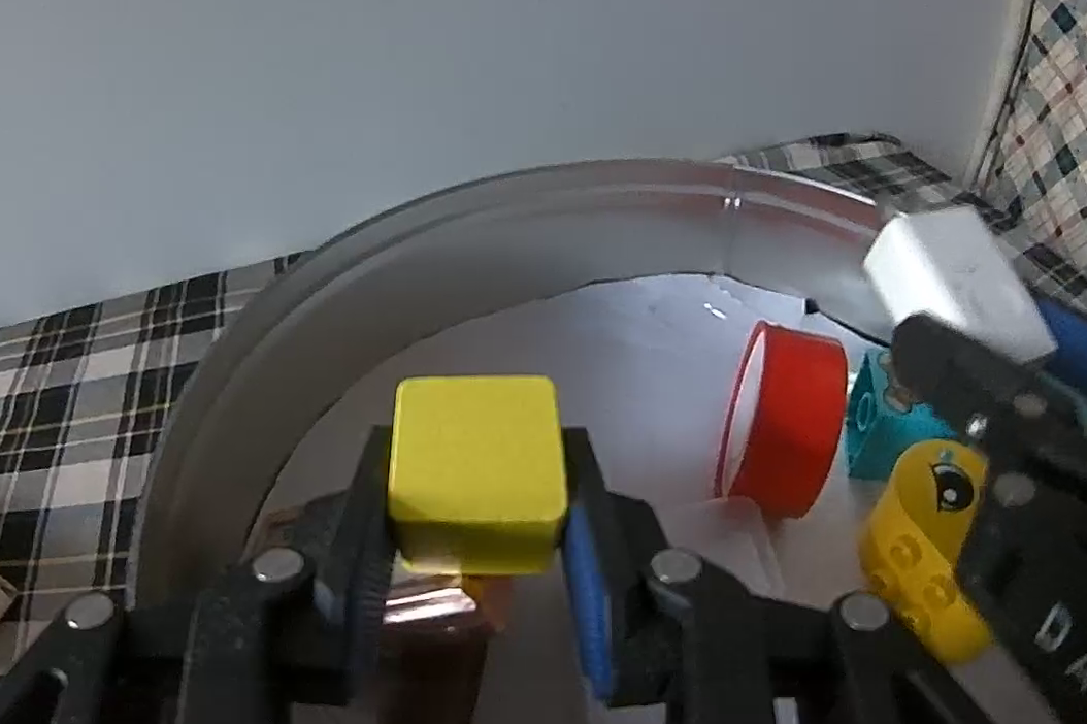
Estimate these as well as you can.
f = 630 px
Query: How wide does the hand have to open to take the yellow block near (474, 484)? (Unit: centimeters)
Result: 2.8 centimetres.
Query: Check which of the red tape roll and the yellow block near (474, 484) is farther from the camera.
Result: The red tape roll.
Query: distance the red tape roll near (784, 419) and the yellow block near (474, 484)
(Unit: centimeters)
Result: 8.7 centimetres.
